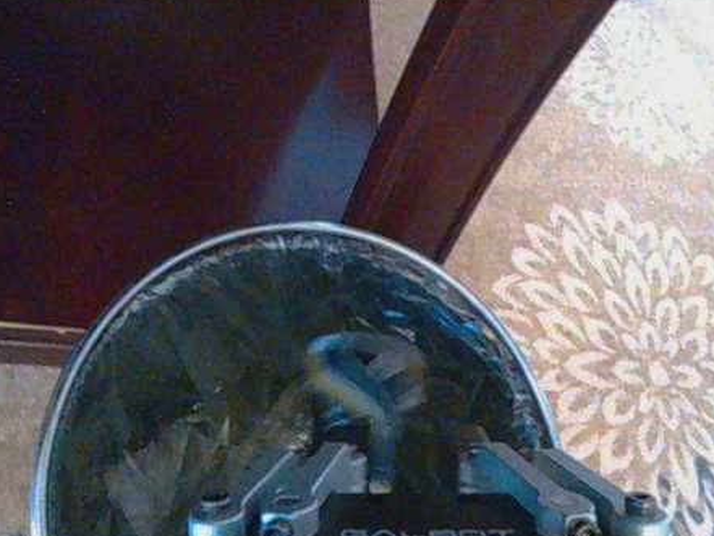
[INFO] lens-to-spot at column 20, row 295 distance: 0.43 m
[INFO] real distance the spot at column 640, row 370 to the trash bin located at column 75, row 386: 0.62 m
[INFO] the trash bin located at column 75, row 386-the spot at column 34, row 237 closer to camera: the trash bin located at column 75, row 386
